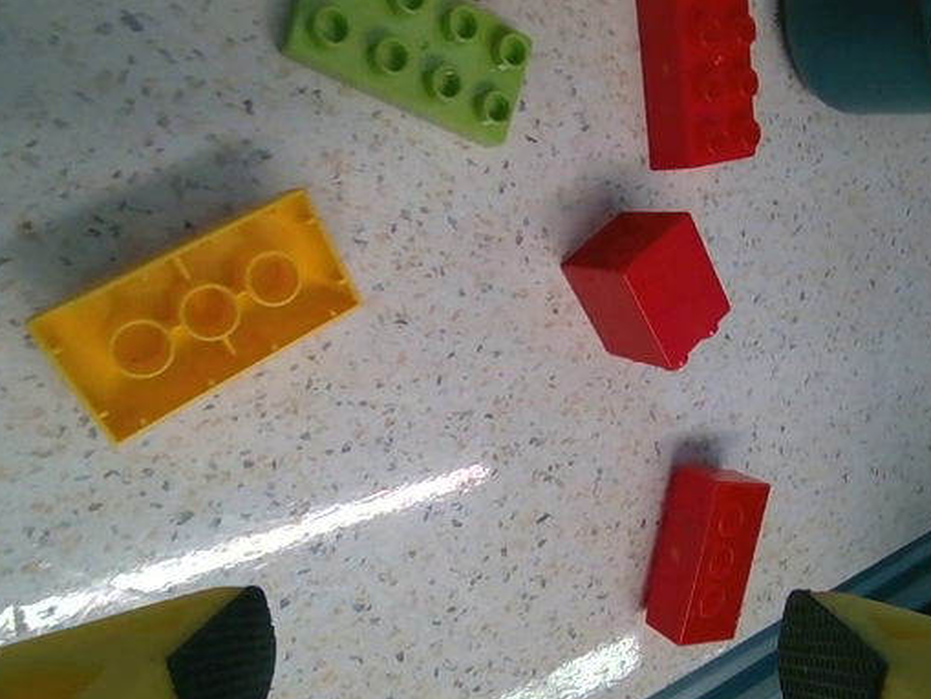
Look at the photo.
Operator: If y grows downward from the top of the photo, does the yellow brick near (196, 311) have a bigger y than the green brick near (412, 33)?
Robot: Yes
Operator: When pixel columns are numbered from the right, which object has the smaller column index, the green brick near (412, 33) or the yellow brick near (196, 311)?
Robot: The green brick
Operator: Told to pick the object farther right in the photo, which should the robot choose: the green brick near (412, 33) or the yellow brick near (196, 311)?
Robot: The green brick
